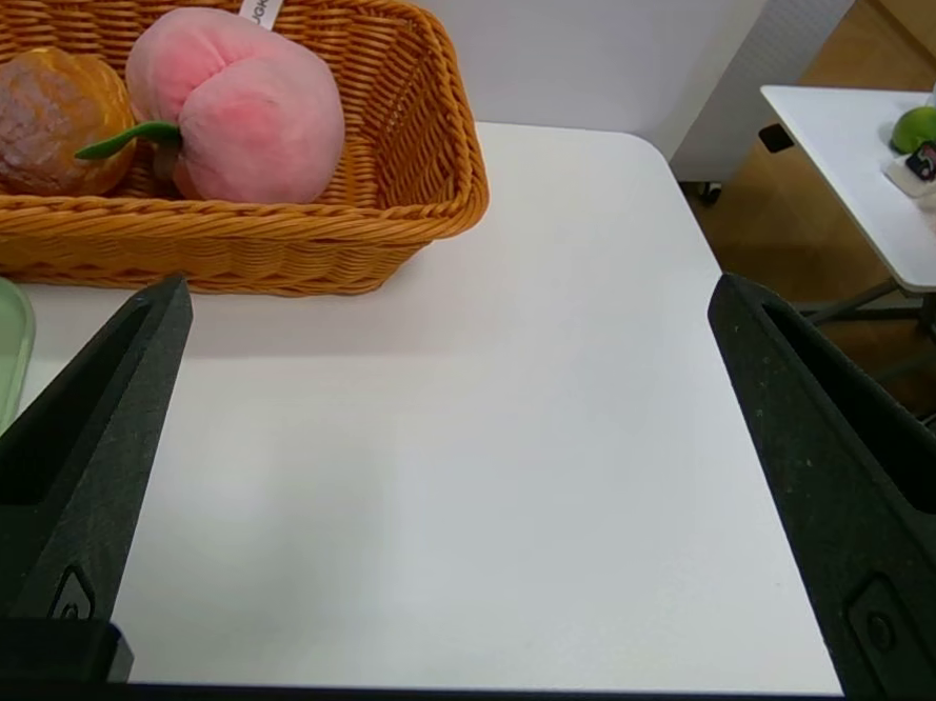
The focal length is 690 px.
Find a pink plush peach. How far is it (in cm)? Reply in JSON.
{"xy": [226, 81], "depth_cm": 32.4}
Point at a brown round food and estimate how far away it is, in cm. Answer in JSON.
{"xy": [53, 102], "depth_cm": 32.2}
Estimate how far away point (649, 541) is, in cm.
32.4
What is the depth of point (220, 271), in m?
0.35
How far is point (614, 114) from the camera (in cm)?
51.8
